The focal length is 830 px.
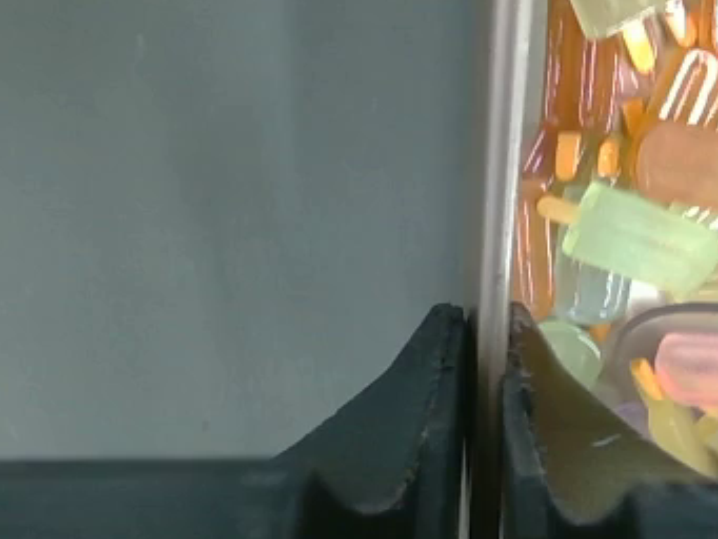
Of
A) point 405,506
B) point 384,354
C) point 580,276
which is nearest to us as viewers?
point 405,506

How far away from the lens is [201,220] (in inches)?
6.77

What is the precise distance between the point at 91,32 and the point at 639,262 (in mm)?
114

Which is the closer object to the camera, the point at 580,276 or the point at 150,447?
the point at 580,276

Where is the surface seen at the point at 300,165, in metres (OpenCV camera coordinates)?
(-0.012, -0.021, 0.168)

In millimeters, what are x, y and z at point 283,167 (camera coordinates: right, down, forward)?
(-15, -21, 169)

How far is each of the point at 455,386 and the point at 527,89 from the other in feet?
0.22

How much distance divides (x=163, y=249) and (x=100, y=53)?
1.59 inches

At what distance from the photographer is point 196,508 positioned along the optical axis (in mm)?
35

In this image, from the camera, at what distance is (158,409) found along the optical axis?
0.595 ft

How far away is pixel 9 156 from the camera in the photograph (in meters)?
0.17

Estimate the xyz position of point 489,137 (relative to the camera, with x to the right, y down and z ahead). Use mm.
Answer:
(26, -26, 161)

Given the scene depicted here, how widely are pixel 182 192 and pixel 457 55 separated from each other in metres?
0.06

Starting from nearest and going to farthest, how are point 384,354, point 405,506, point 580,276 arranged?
point 405,506, point 580,276, point 384,354

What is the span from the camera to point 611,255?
0.489 ft

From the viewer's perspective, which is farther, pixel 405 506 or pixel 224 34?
pixel 224 34

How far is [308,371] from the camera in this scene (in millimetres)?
178

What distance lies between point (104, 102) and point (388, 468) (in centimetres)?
11.6

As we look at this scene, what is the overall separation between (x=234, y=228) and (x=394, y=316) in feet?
0.12

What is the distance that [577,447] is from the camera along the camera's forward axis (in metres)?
0.08

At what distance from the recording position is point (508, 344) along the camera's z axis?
4.78 inches

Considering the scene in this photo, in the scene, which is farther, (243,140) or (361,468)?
(243,140)

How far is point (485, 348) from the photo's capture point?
124mm
